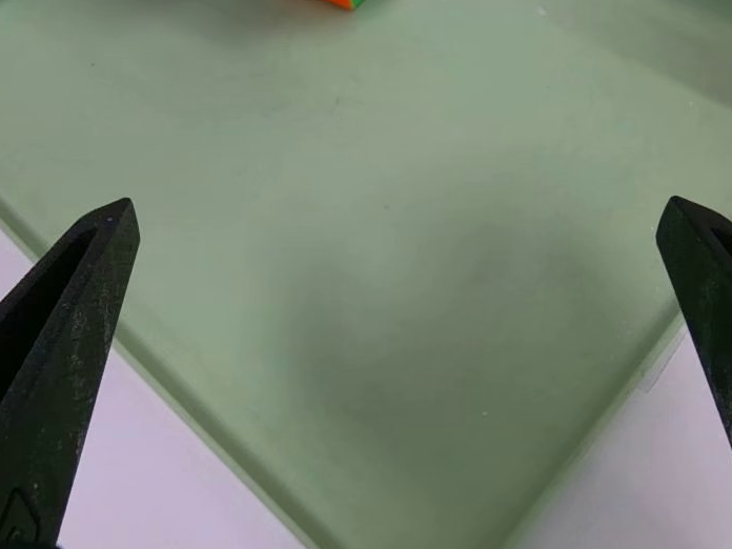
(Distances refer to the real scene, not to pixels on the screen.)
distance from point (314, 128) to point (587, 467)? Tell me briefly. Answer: Going straight from point (314, 128) to point (587, 467) covers 6.8 inches.
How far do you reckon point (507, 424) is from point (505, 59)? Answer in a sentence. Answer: In the real scene, point (507, 424) and point (505, 59) are separated by 6.2 inches, point to point.
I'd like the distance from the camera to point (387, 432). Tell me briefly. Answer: The image puts point (387, 432) at a depth of 9.4 inches.
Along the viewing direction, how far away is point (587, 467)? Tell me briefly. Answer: From the lens, point (587, 467) is about 8.9 inches away.
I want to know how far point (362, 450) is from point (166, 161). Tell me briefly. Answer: The distance from point (362, 450) to point (166, 161) is 6.2 inches.
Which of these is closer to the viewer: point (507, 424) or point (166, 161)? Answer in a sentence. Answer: For point (507, 424) versus point (166, 161), closer to the camera is point (507, 424).
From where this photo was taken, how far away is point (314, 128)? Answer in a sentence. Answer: Seen from the camera, point (314, 128) lies at a depth of 11.7 inches.
